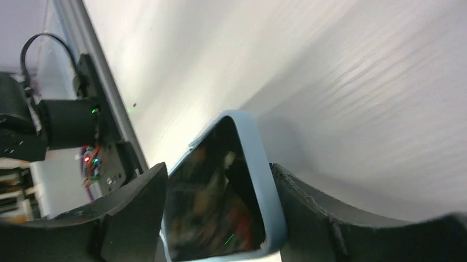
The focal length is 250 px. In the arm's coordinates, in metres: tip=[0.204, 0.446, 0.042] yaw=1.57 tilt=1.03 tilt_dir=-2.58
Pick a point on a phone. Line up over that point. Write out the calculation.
Phone: pixel (247, 236)
Going straight down, the gripper lands at: (247, 161)
Gap right in the picture ~ 0.035 m
Gap up in the picture ~ -0.025 m
Picture right, in the arm's axes = (cos(yaw), sin(yaw)) = (cos(1.57), sin(1.57)) = (0.001, 1.000)
Picture up, in the arm's axes = (-sin(yaw), cos(yaw)) = (-1.000, 0.001)
Move = gap right * picture right + gap up * picture up = 0.035 * (0.001, 1.000) + (-0.025) * (-1.000, 0.001) = (0.025, 0.035) m
Target = tip + move = (0.204, 0.446) + (0.025, 0.035) = (0.229, 0.481) m
Distance to move = sqrt(0.025**2 + 0.035**2) = 0.043 m
Lined up before the move (within 0.02 m)? 0.043 >= 0.02, so no
